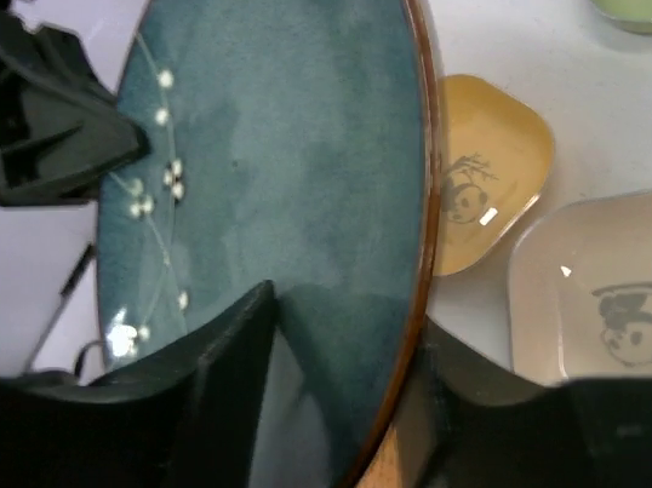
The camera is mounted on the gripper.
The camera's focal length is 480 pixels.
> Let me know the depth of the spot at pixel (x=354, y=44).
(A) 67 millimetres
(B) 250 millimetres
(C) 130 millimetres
C
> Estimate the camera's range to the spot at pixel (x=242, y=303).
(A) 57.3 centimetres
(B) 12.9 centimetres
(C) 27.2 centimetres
B
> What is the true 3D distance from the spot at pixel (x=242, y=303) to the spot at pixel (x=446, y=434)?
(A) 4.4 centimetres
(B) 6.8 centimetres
B
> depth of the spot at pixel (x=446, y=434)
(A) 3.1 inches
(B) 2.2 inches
A
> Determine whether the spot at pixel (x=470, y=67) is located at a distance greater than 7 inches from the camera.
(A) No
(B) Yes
B
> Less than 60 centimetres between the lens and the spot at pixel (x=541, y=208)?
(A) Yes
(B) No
A
